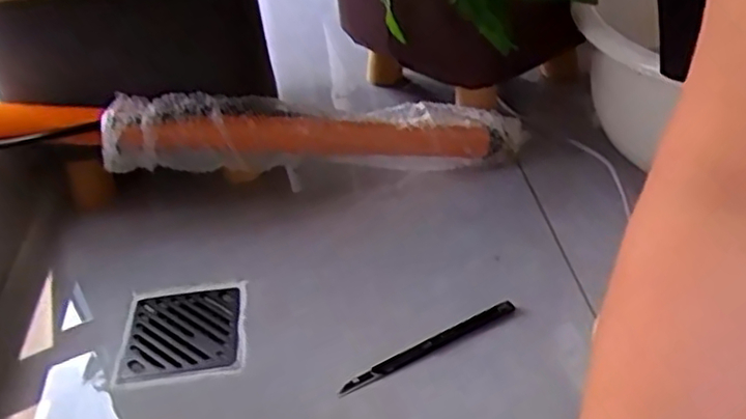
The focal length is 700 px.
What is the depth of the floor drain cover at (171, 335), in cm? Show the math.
Edges: (125, 341), (239, 328)
Real size ≈ 9.8 cm
Apparent size = √((239 - 125)² + (341 - 328)²) = 115 px
Depth = focal length × real size / apparent size = 700 × 9.8 / 115 = 59.7 cm
